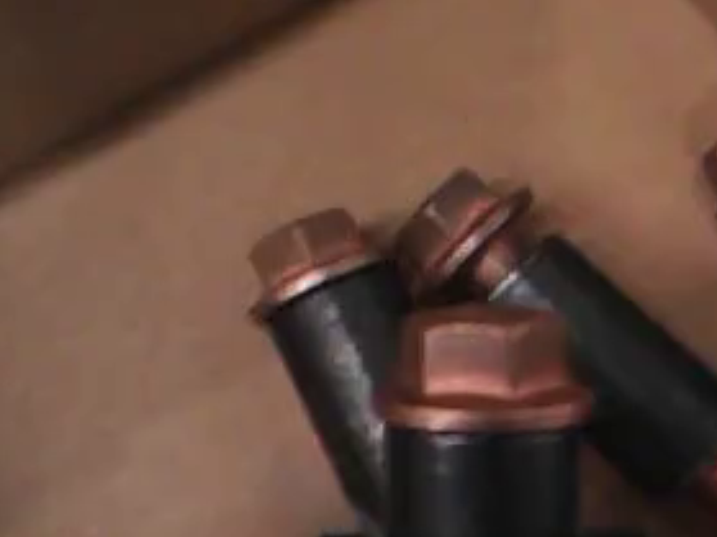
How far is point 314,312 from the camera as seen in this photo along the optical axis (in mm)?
161

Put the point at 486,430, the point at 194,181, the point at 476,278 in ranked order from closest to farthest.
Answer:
the point at 486,430, the point at 476,278, the point at 194,181

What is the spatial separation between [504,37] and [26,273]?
0.078 meters

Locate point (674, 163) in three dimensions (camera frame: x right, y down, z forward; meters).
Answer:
(0.048, -0.016, 0.188)

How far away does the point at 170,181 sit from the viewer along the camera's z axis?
19.0 cm

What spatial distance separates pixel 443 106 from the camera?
0.628 ft

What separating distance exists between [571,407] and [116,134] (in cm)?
10.6

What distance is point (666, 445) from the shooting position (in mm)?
158

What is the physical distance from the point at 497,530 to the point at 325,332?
60 mm

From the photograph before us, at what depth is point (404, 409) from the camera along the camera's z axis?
0.107 metres

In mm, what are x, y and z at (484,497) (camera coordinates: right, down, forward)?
(10, 19, 104)

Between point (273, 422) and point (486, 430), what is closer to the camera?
point (486, 430)

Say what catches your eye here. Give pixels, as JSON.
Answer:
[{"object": "box", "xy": [163, 14]}]

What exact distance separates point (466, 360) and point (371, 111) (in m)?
0.090

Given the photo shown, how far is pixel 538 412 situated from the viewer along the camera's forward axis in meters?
0.105

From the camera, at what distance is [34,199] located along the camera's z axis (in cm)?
18.9

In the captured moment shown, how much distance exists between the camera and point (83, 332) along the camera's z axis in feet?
0.605
